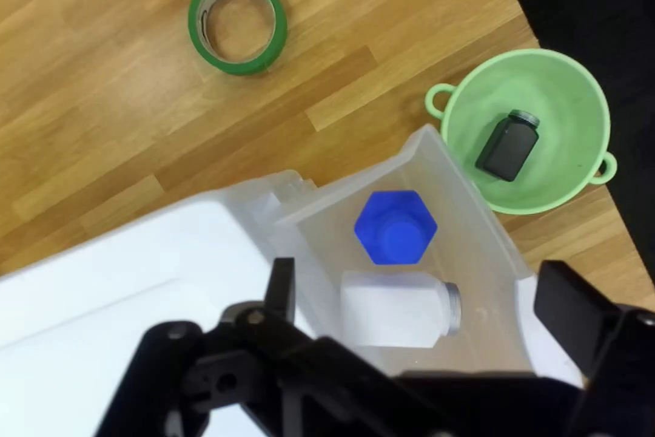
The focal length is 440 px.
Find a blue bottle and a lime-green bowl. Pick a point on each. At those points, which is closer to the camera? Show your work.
Blue bottle: pixel (395, 228), depth ≈ 21.6 cm
Lime-green bowl: pixel (580, 121), depth ≈ 45.4 cm
Compare the depths: 21.6 < 45.4
Closer: blue bottle
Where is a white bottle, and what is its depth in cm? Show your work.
Pixel: (392, 310)
Opposite edges: (341, 308), (460, 311)
Span in the image = sqrt((460 - 341)^2 + (311 - 308)^2) = 119 px
True span ≈ 6.7 cm
Depth = focal length * true span / span in the image = 440 * 6.7 / 119 = 24.8 cm
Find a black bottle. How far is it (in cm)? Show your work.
Pixel: (507, 148)
Opposite edges: (492, 175), (528, 112)
Span in the image = sqrt((528 - 492)^2 + (175 - 112)^2) = 73 px
True span ≈ 7.1 cm
Depth = focal length * true span / span in the image = 440 * 7.1 / 73 = 42.8 cm
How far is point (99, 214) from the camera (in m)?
0.523
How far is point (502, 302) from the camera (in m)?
0.234
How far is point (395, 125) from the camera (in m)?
0.490
